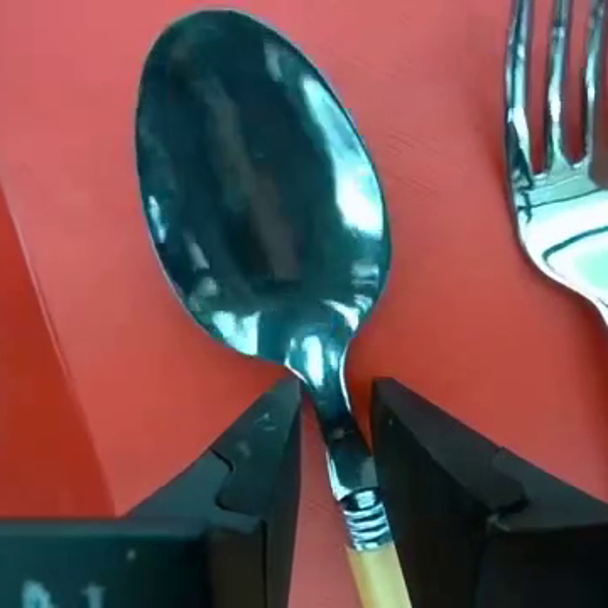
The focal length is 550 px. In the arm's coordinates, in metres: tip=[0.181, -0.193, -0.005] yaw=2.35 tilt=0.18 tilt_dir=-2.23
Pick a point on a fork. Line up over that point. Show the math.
Fork: pixel (583, 211)
Going straight down, the gripper lands at: (331, 404)
Offset right in the picture ≈ 0.043 m
Offset up in the picture ≈ 0.038 m
Picture right, in the arm's axes = (cos(yaw), sin(yaw)) = (cos(2.35), sin(2.35)) = (-0.703, 0.711)
Picture up, in the arm's axes = (-sin(yaw), cos(yaw)) = (-0.711, -0.703)
Move = offset right × picture right + offset up × picture up = 0.043 × (-0.703, 0.711) + 0.038 × (-0.711, -0.703) = (-0.057, 0.004) m
New position = tip + move = (0.181, -0.193) + (-0.057, 0.004) = (0.124, -0.189) m
Length of the move = √((-0.057)² + 0.004²) = 0.057 m
Lined up before the move (within 0.02 m)? 0.057 ≥ 0.02, so no
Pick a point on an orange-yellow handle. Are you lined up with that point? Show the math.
Orange-yellow handle: pixel (375, 566)
Going straight down, the gripper lands at: (331, 404)
Offset right in the picture ≈ 0.009 m
Offset up in the picture ≈ -0.028 m
Picture right, in the arm's axes = (cos(yaw), sin(yaw)) = (cos(2.35), sin(2.35)) = (-0.703, 0.711)
Picture up, in the arm's axes = (-sin(yaw), cos(yaw)) = (-0.711, -0.703)
Move = offset right × picture right + offset up × picture up = 0.009 × (-0.703, 0.711) + (-0.028) × (-0.711, -0.703) = (0.014, 0.026) m
New position = tip + move = (0.181, -0.193) + (0.014, 0.026) = (0.195, -0.167) m
Length of the move = √(0.014² + 0.026²) = 0.030 m
Lined up (within 0.02 m)? 0.030 ≥ 0.02, so no
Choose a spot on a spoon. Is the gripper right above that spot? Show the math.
Spoon: pixel (264, 205)
Going straight down, the gripper lands at: (331, 404)
Offset right in the picture ≈ -0.012 m
Offset up in the picture ≈ 0.039 m
Picture right, in the arm's axes = (cos(yaw), sin(yaw)) = (cos(2.35), sin(2.35)) = (-0.703, 0.711)
Picture up, in the arm's axes = (-sin(yaw), cos(yaw)) = (-0.711, -0.703)
Move = offset right × picture right + offset up × picture up = -0.012 × (-0.703, 0.711) + 0.039 × (-0.711, -0.703) = (-0.019, -0.036) m
New position = tip + move = (0.181, -0.193) + (-0.019, -0.036) = (0.162, -0.229) m
Length of the move = √((-0.019)² + (-0.036)²) = 0.041 m
Lined up (within 0.02 m)? 0.041 ≥ 0.02, so no
